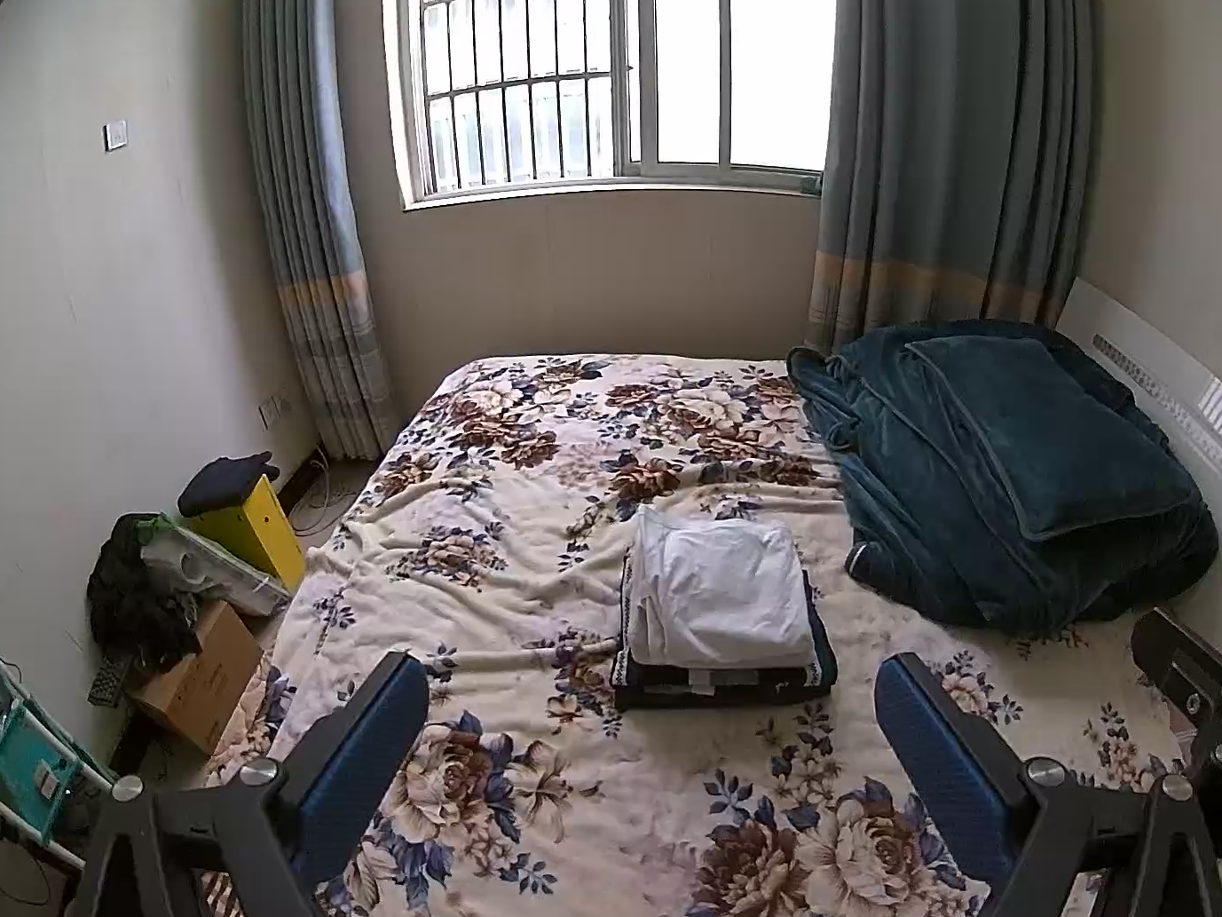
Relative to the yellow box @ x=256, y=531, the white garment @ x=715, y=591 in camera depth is closer.
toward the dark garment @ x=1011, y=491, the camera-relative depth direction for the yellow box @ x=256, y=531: closer
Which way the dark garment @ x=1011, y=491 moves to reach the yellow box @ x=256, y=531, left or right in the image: left.
